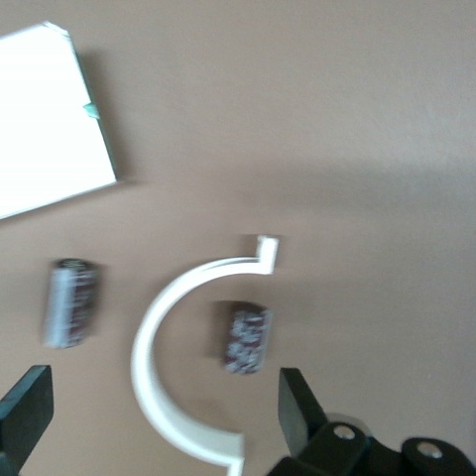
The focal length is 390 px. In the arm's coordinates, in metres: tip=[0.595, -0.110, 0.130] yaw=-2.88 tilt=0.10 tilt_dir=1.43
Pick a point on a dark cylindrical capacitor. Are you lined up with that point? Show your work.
Dark cylindrical capacitor: at (74, 277)
Where the gripper would land: (183, 291)
Error right in the picture ≈ -0.075 m
Error up in the picture ≈ 0.019 m
Picture right, in the arm's axes = (cos(yaw), sin(yaw)) = (cos(-2.88), sin(-2.88)) = (-0.966, -0.259)
Picture up, in the arm's axes = (-sin(yaw), cos(yaw)) = (0.259, -0.966)
Move = error right · picture right + error up · picture up = -0.075 · (-0.966, -0.259) + 0.019 · (0.259, -0.966) = (0.077, 0.001) m
New position = tip + move = (0.595, -0.110) + (0.077, 0.001) = (0.672, -0.109) m
Length of the move = √(0.077² + 0.001²) = 0.077 m
Lined up (within 0.02 m)? 0.077 ≥ 0.02, so no
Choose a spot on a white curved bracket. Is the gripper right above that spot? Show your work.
White curved bracket: at (218, 446)
Where the gripper would land: (183, 291)
Error right in the picture ≈ 0.027 m
Error up in the picture ≈ -0.125 m
Picture right, in the arm's axes = (cos(yaw), sin(yaw)) = (cos(-2.88), sin(-2.88)) = (-0.966, -0.259)
Picture up, in the arm's axes = (-sin(yaw), cos(yaw)) = (0.259, -0.966)
Move = error right · picture right + error up · picture up = 0.027 · (-0.966, -0.259) + (-0.125) · (0.259, -0.966) = (-0.058, 0.114) m
New position = tip + move = (0.595, -0.110) + (-0.058, 0.114) = (0.537, 0.004) m
Length of the move = √((-0.058)² + 0.114²) = 0.128 m
Lined up (within 0.02 m)? 0.128 ≥ 0.02, so no
